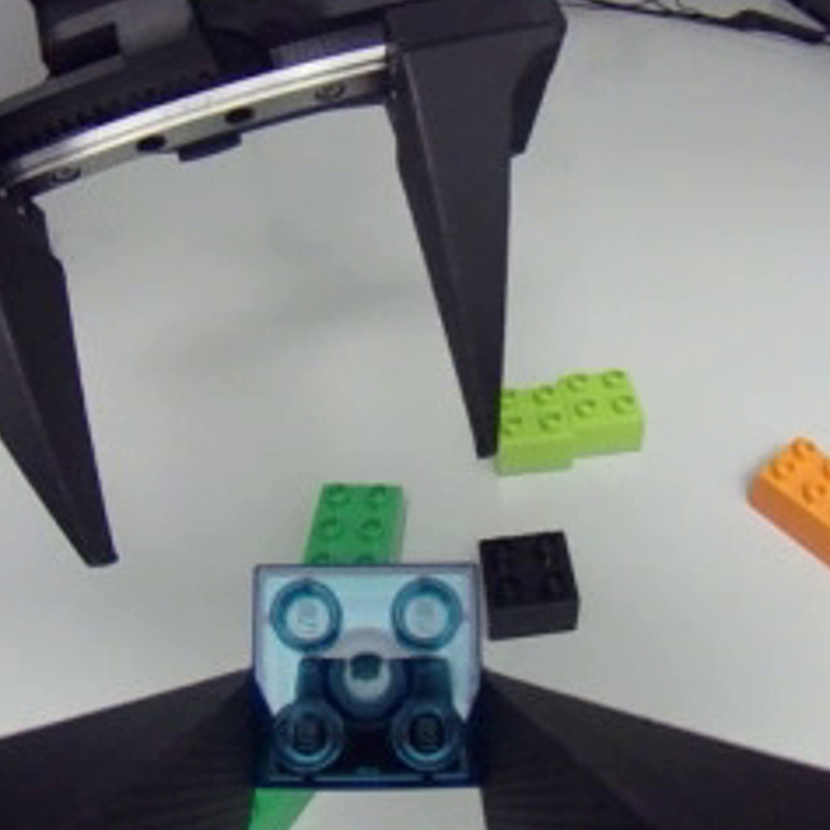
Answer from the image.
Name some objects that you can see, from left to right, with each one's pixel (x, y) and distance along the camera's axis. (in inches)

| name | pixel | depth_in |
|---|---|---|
| lime green toy brick | [351, 523] | 11.6 |
| black toy brick | [530, 590] | 10.5 |
| green toy brick | [534, 432] | 12.4 |
| green toy brick | [607, 415] | 12.5 |

